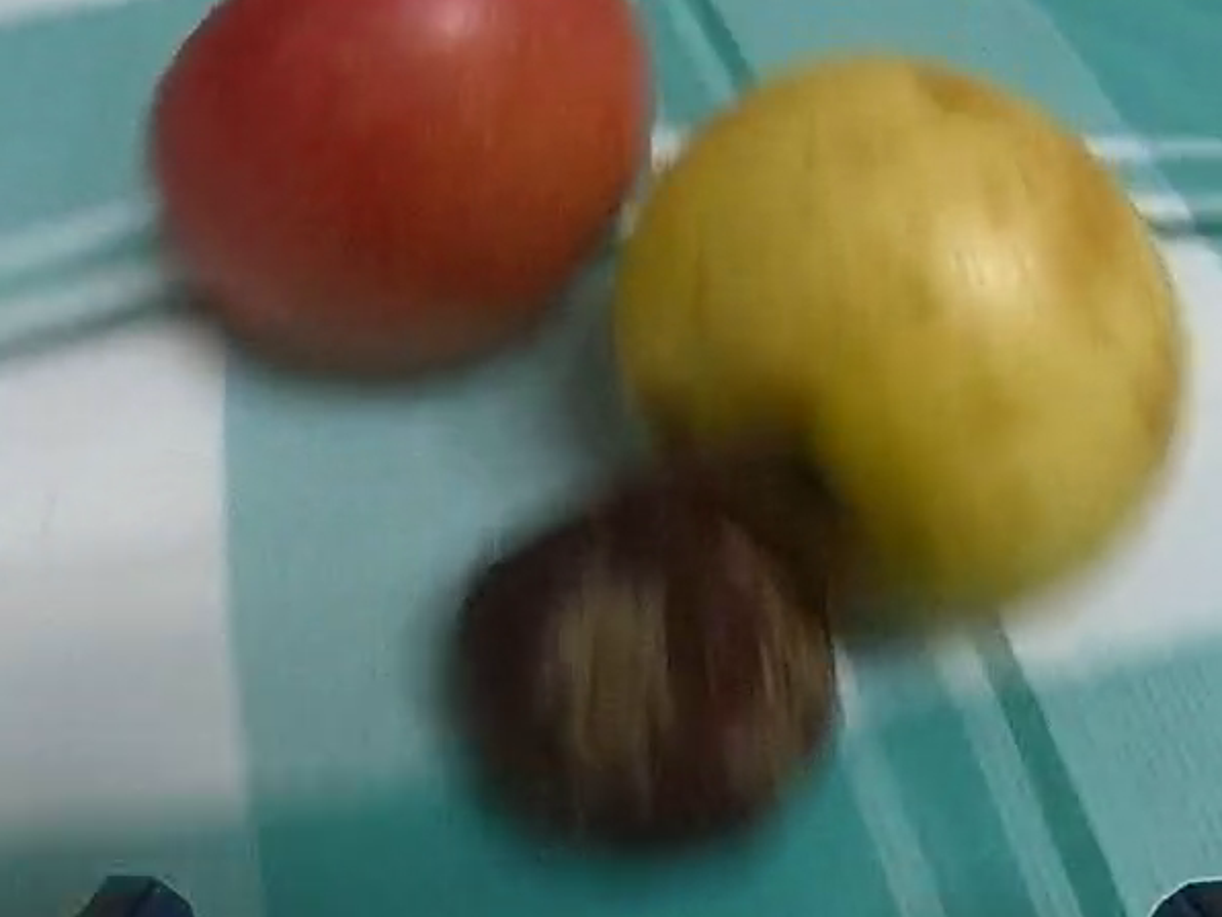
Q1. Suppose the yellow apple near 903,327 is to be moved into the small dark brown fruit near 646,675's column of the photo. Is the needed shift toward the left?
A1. Yes.

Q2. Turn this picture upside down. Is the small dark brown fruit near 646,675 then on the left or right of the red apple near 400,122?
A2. Left.

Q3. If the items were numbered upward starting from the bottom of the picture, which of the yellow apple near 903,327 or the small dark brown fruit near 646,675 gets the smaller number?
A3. The small dark brown fruit.

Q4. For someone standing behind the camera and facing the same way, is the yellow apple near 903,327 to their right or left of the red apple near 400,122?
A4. Right.

